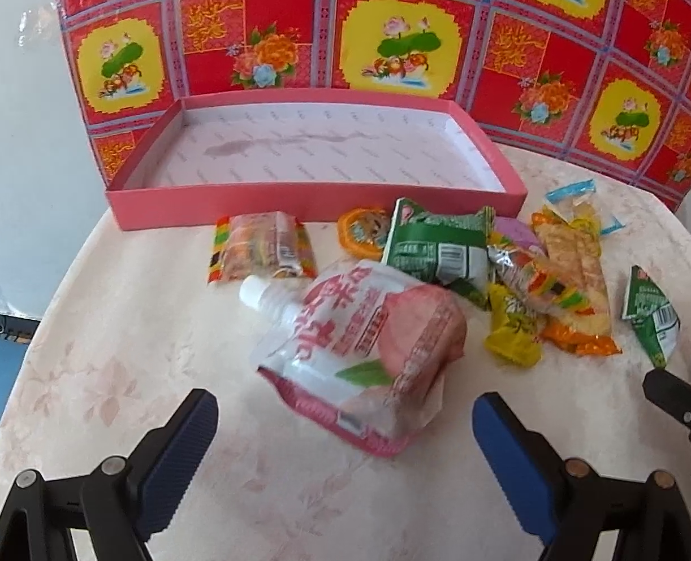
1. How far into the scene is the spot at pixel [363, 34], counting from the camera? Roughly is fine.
About 26 cm.
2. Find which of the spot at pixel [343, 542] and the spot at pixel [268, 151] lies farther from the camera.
I'd go with the spot at pixel [268, 151].
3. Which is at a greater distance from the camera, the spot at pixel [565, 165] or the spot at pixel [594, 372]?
the spot at pixel [565, 165]
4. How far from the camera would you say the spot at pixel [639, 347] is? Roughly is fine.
17 cm from the camera.
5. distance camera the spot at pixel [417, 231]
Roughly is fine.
Roughly 16 cm.
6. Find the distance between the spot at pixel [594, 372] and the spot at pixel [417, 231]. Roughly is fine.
Somewhere around 13 cm.
